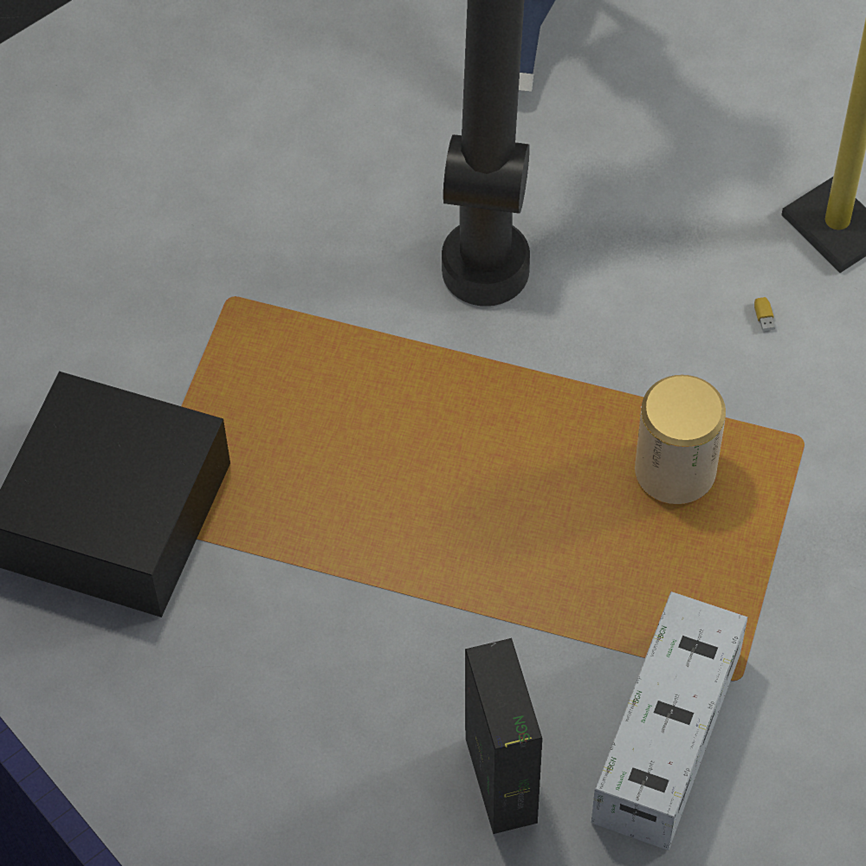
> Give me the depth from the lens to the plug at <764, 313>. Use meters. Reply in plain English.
The range from the camera to the plug at <764, 313> is 2.37 m.
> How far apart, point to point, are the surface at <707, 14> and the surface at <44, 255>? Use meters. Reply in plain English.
The surface at <707, 14> and the surface at <44, 255> are 0.72 m apart.
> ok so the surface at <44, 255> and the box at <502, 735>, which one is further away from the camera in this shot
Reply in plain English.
As for the surface at <44, 255> and the box at <502, 735>, the farther away is the surface at <44, 255>.
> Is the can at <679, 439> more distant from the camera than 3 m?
No
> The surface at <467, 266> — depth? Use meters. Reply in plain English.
The camera sees the surface at <467, 266> at a depth of 2.37 m.
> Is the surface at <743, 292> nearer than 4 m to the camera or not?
Yes
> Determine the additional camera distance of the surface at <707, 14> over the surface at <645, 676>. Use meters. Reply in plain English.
The surface at <707, 14> is more remote from the camera than the surface at <645, 676> by 0.47 m.
